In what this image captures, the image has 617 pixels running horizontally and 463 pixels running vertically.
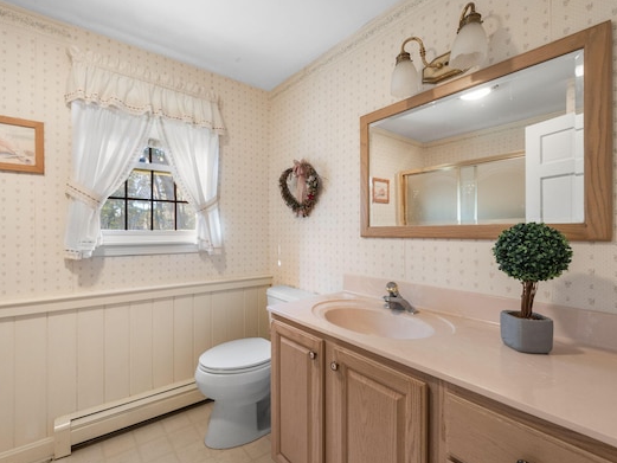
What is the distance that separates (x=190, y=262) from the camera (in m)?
1.98

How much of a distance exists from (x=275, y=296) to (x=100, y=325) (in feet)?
3.64

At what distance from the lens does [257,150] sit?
2.32 m

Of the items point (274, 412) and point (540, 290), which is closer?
point (540, 290)

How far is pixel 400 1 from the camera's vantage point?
1.51 metres

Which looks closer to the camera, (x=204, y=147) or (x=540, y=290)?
(x=540, y=290)

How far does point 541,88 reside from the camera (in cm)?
115

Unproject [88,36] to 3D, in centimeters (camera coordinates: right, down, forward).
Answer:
(-131, -116, 156)

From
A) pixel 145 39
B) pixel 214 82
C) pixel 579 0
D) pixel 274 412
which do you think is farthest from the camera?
pixel 214 82

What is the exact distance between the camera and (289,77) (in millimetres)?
2167

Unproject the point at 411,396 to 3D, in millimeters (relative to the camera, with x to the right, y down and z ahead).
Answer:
(294, 482, 878)

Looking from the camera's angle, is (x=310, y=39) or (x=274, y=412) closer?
(x=274, y=412)

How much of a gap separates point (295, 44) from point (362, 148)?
2.67ft

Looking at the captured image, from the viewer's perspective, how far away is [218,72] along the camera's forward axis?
6.76 feet

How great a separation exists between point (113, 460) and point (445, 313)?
1863 millimetres

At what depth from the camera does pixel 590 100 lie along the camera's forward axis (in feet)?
3.43

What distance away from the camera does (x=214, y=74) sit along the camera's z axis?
2.06 m

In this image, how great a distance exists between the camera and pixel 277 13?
1.53 meters

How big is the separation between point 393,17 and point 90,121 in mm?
1781

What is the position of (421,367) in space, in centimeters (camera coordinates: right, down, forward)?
(31, 39, 86)

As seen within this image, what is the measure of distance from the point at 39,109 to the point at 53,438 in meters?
1.79

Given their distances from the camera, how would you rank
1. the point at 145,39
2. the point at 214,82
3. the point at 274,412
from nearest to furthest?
the point at 274,412 < the point at 145,39 < the point at 214,82

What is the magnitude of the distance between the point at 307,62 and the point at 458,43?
43.5 inches
